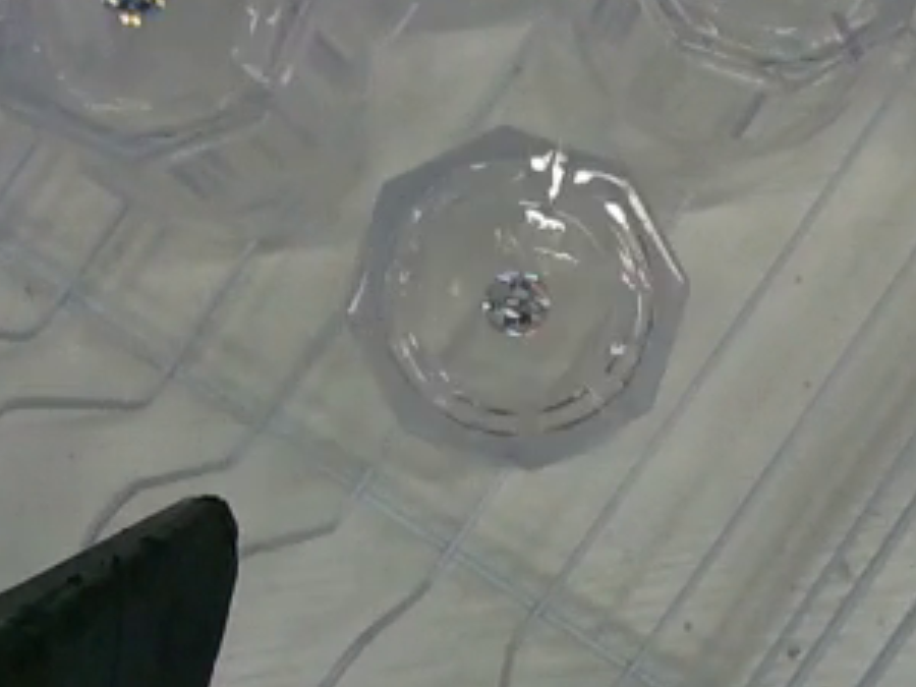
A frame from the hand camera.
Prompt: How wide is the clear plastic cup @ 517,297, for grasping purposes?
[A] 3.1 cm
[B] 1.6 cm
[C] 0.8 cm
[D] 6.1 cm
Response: D

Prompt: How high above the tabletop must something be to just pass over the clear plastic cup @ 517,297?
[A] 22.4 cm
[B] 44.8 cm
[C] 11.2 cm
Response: C

